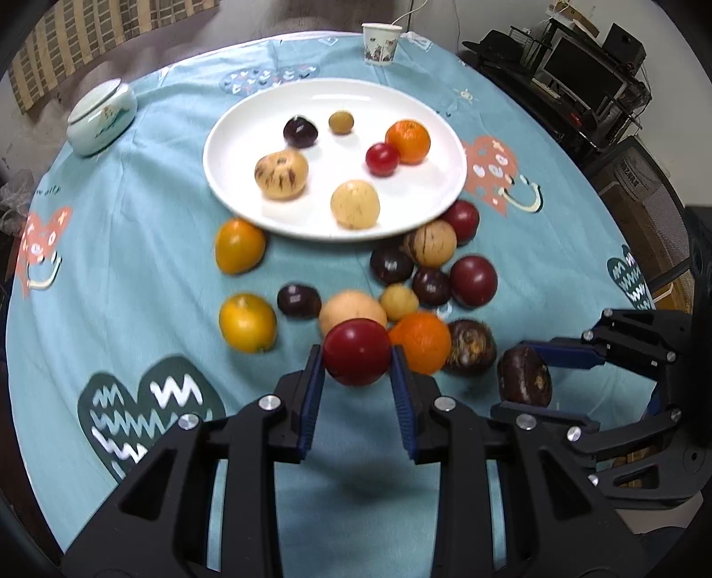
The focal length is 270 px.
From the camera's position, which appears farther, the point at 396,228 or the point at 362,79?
the point at 362,79

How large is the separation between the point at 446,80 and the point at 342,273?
1.422 ft

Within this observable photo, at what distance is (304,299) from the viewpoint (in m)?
0.17

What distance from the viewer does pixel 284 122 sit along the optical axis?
26.8cm

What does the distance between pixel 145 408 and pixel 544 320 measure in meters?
0.35

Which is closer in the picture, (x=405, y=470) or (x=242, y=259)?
(x=405, y=470)

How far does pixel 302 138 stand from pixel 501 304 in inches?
9.52

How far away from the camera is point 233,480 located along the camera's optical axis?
0.150 ft

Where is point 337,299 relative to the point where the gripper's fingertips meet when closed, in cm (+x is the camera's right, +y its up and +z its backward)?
(-1.1, 2.4, -4.3)

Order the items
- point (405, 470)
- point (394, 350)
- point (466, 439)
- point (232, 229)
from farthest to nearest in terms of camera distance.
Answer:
point (232, 229)
point (405, 470)
point (394, 350)
point (466, 439)

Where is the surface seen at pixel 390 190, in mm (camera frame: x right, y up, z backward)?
(31, 85, -239)

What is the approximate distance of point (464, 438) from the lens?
61mm

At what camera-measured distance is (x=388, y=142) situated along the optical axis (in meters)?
0.24

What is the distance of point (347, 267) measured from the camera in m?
0.21

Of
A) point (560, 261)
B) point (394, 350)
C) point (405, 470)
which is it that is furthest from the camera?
point (560, 261)

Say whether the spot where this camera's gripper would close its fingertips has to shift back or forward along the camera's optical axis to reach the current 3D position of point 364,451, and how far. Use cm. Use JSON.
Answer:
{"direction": "forward", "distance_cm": 2.4}

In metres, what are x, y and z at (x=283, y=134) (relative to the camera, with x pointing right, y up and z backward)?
(-0.073, 0.148, -0.239)

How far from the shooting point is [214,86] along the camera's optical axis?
30.6 centimetres

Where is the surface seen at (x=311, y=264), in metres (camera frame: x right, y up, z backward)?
(-0.034, 0.014, -0.208)

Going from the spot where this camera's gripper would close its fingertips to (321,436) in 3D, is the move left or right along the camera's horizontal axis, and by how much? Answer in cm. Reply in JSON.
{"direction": "left", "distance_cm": 2.2}

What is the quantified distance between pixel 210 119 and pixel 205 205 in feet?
0.54

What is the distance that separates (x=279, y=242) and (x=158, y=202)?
0.14m

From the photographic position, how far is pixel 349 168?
24.6 cm

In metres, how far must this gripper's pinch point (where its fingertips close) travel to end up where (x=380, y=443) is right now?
0.08

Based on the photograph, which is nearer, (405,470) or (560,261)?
(405,470)

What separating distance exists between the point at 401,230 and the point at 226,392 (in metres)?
0.16

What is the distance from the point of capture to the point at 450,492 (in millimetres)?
46
